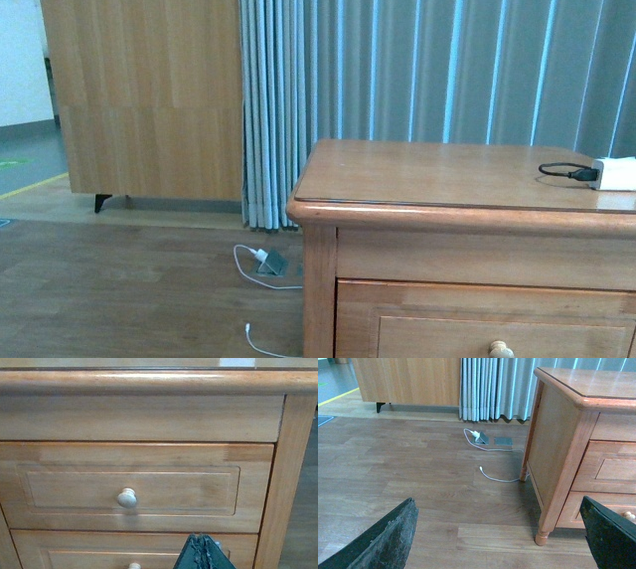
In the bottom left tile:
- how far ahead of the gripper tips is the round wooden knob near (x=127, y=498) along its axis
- 11.1 inches
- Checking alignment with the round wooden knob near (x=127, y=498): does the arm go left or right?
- Left
